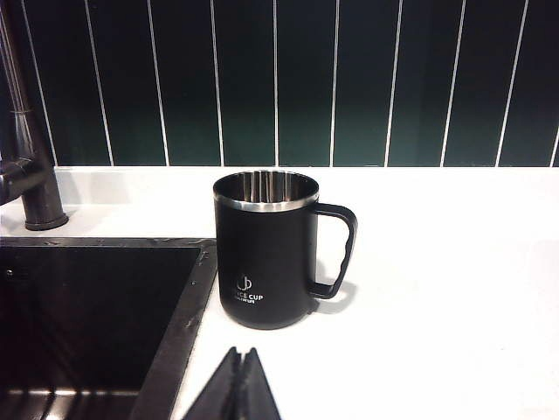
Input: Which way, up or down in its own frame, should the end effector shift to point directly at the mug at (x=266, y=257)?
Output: down
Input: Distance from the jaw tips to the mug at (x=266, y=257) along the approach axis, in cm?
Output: 16.6 cm
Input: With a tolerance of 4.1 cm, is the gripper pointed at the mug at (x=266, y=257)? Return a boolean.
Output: false
